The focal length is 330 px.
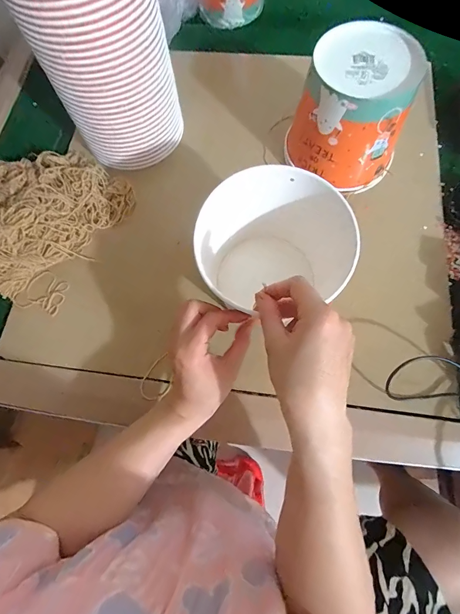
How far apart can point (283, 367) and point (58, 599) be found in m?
0.228

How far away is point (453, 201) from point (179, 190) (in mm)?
426

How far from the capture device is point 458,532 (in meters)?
0.516

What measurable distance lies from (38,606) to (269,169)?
1.350 ft

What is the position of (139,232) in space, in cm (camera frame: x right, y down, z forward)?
(-15.1, -12.4, 55.6)

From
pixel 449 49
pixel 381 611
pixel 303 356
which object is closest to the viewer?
pixel 303 356

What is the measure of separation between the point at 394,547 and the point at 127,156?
2.334 ft

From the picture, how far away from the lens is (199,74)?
683 millimetres

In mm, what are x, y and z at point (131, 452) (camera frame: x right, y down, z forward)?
(-100, 148, 337)

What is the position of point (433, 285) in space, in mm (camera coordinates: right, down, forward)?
(277, -29, 450)

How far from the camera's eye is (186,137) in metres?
0.778

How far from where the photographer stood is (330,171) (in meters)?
0.470

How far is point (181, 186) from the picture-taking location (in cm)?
56.0

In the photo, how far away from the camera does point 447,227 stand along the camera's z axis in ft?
1.592

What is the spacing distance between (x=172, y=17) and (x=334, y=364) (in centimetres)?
75.0

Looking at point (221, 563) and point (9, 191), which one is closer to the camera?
point (221, 563)

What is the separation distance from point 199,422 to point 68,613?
0.164 meters

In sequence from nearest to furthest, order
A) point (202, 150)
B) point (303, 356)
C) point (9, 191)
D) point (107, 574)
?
point (303, 356), point (107, 574), point (9, 191), point (202, 150)

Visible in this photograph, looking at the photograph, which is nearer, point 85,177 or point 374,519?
point 85,177

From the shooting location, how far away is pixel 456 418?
39.7 cm

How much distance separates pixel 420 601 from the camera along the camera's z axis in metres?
0.431

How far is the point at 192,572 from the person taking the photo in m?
0.297
